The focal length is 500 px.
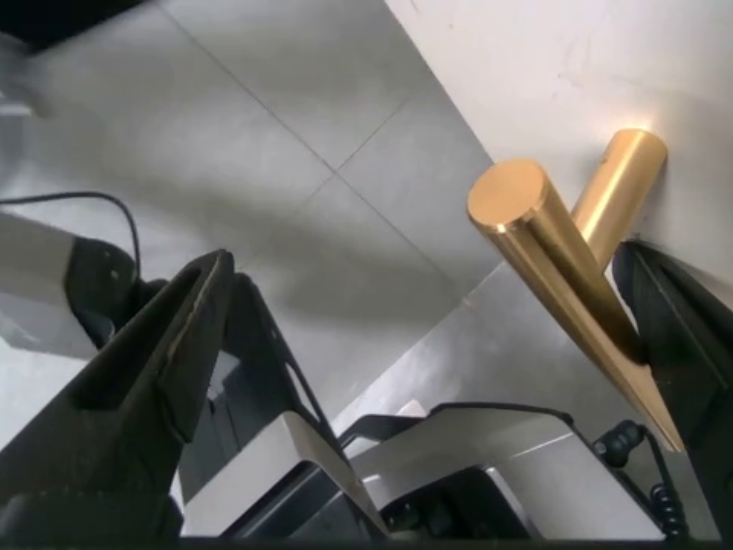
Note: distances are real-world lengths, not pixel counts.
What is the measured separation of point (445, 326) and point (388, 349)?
108mm

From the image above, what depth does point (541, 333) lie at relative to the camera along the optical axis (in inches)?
32.55

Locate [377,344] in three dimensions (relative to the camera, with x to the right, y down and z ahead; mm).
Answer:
(22, 120, 868)

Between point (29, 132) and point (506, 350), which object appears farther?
point (506, 350)

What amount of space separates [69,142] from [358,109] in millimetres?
294

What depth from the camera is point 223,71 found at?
50.0 centimetres

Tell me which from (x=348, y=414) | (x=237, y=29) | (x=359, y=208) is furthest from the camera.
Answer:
(x=348, y=414)

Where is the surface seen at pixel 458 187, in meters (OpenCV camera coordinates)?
(0.129, -0.121, 0.692)

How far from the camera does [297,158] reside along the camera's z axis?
586 mm

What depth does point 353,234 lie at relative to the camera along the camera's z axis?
2.263 feet

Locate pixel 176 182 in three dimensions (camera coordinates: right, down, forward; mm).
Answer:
(-208, -101, 565)

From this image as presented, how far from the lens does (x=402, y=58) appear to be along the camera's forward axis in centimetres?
54.4

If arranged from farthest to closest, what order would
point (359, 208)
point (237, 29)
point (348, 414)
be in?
point (348, 414) > point (359, 208) > point (237, 29)

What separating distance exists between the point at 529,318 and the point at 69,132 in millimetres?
702

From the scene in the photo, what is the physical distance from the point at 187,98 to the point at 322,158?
160mm

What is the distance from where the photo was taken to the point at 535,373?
805 millimetres

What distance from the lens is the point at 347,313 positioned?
2.607 ft

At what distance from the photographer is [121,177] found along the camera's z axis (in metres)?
0.545

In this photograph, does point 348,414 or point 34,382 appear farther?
point 348,414

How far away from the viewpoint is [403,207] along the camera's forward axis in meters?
0.686

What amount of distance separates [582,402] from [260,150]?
57.2cm

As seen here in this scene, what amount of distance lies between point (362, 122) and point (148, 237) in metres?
0.283

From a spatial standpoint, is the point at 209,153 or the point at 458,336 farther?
the point at 458,336
